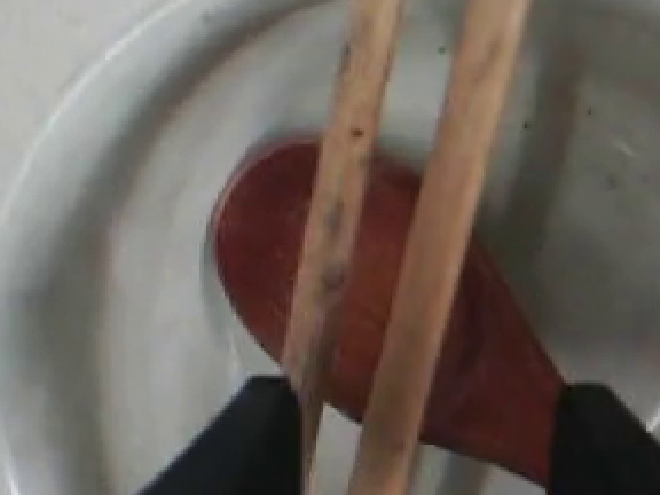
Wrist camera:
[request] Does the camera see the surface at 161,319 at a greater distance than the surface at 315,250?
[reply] yes
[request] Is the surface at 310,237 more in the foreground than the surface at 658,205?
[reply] yes
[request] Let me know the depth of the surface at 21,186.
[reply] 14.8 centimeters
